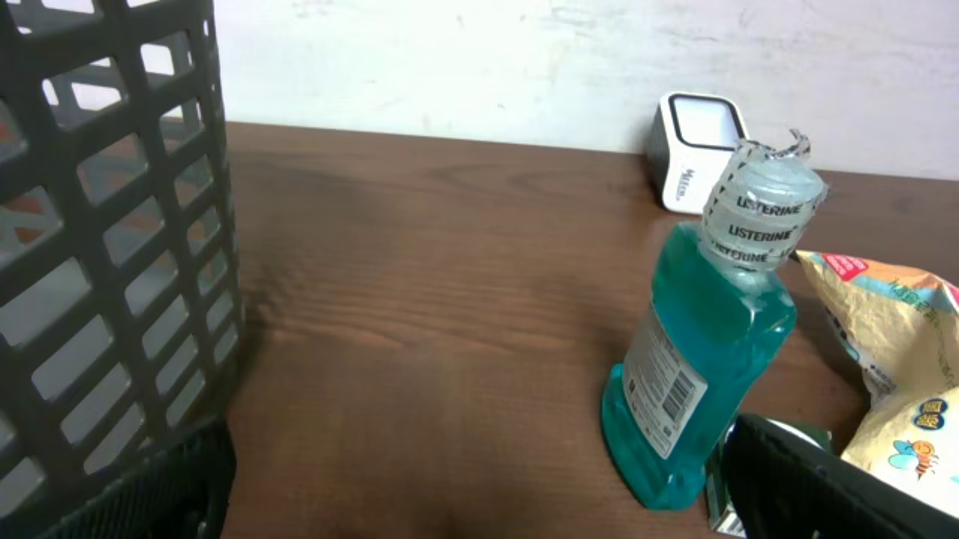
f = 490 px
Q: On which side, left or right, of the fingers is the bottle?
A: Right.
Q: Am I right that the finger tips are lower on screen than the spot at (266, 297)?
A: Yes.
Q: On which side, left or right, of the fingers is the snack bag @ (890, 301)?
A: Right.
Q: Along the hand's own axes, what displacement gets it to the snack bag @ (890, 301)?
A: 10.0 inches to the right, 3.0 inches down and 7.5 inches forward.
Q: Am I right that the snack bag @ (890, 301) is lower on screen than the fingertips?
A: No.
